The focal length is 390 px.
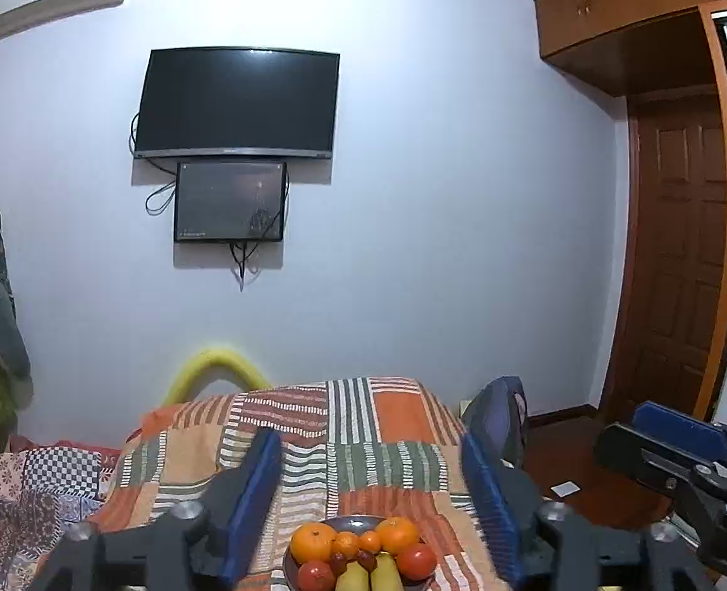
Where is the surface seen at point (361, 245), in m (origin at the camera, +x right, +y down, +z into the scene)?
(-0.009, -0.193, 1.503)

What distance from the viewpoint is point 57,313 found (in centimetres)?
116.7

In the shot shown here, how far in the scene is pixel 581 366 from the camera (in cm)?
201.7

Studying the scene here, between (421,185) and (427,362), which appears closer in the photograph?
(421,185)

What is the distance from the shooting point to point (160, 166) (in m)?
1.230

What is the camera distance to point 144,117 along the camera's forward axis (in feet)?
3.656

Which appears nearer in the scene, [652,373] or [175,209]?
[175,209]

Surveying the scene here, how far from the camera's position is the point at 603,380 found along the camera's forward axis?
200.1 cm

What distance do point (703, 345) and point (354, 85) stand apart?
1.991 meters

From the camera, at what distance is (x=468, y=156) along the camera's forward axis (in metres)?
1.573

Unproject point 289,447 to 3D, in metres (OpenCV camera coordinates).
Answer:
(-0.137, 0.277, 0.667)

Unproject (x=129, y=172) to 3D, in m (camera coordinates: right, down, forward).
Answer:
(-0.856, -0.472, 1.193)

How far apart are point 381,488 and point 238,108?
4.133ft

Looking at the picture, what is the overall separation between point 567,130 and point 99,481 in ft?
7.737

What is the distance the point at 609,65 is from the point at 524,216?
98.1 cm

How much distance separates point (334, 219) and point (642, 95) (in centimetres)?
192.8

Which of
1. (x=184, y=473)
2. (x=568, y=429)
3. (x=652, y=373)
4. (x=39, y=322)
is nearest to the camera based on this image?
(x=184, y=473)

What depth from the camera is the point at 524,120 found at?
162.7 cm

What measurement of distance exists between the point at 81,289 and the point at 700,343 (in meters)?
2.743

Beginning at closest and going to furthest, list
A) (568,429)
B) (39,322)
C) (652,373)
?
(39,322)
(652,373)
(568,429)

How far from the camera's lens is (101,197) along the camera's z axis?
1172 mm

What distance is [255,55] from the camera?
46.95 inches

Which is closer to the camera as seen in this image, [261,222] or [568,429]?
[261,222]
